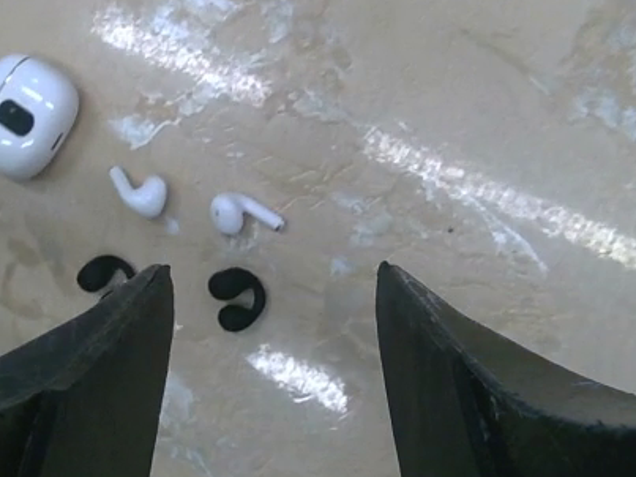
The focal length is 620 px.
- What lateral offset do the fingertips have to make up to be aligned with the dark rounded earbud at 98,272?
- Left: 7.7 cm
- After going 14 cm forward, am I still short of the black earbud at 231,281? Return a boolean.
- False
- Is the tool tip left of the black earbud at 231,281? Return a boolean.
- False
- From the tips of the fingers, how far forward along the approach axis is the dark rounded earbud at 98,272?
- 7.0 cm
